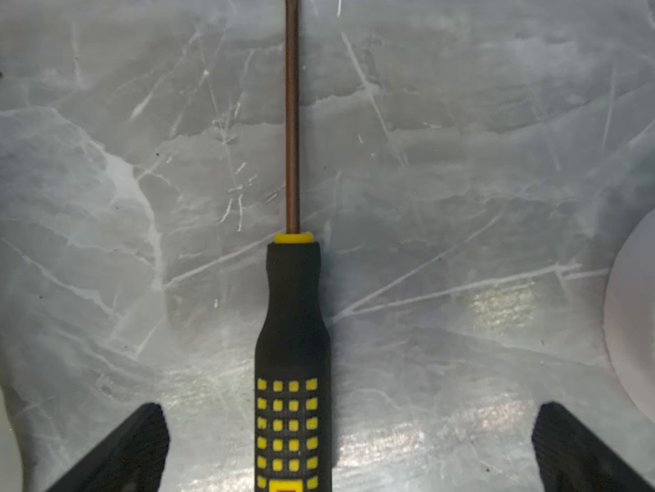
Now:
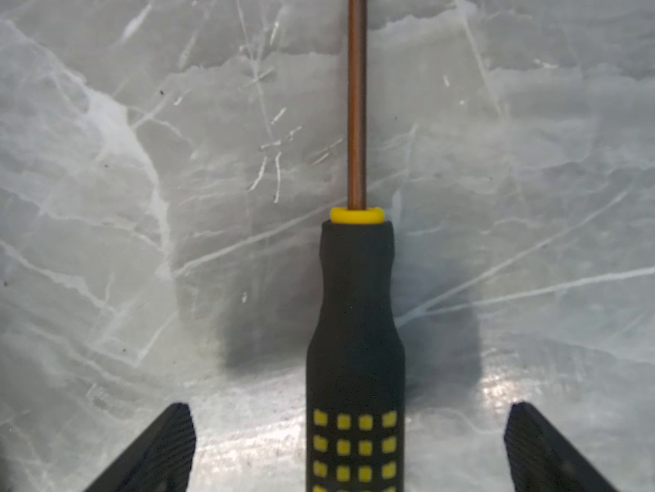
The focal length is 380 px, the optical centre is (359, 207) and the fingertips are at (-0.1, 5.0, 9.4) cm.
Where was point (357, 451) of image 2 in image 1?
[287, 408]
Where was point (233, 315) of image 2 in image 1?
[207, 317]
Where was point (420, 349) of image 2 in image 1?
[349, 342]
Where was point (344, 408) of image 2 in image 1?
[279, 378]
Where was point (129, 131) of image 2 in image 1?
[134, 182]
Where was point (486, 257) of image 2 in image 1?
[396, 268]
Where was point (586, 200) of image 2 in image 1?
[468, 223]
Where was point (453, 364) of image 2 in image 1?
[375, 353]
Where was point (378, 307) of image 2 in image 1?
[306, 304]
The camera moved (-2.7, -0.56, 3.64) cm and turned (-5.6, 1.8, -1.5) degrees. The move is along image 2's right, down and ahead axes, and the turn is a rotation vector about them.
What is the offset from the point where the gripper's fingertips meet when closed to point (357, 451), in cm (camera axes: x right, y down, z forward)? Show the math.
Same point in image 1: (287, 408)
Lens distortion: small
Without the rotation = (287, 408) rotated by (5.6, -1.8, 1.5) degrees = (273, 362)
Parallax in y = 362 - 451 = -89 px
Pixels from centre = 362 - 207 = 155 px
Depth = (focal length * move down - pixels from centre * move ahead) / parallax = (380 * (-0.56) - 155 * 3.64) / (-89) = (-212.8 - 564.2) / (-89) = -777 / (-89) = 8.7 cm
Right of the camera ≈ -0.1 cm
Down from the camera ≈ 5.2 cm
Offset = (right, down, depth) - fingertips = (-0.1, 5.2, 8.7) - (-0.1, 5.0, 9.4) = (0.0, 0.2, -0.7) cm
Is that point where the fingertips would close? yes
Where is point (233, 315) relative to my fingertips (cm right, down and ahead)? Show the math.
Same point in image 1: (207, 317)
Lens distortion: small
Without the rotation = (207, 317) rotated by (5.6, -1.8, 1.5) degrees = (194, 275)
Parallax in y = 275 - 315 = -40 px
Pixels from centre = 275 - 207 = 68 px
Depth = (focal length * move down - pixels from centre * move ahead) / parallax = (380 * (-0.56) - 68 * 3.64) / (-40) = (-212.8 - 247.52) / (-40) = -460.32 / (-40) = 11.5 cm
Right of the camera ≈ -3.8 cm
Down from the camera ≈ 3.0 cm
Offset = (right, down, depth) - fingertips = (-3.8, 3.0, 11.5) - (-0.1, 5.0, 9.4) = (-3.7, -2.0, 2.1) cm
Is that point where the fingertips would close? no
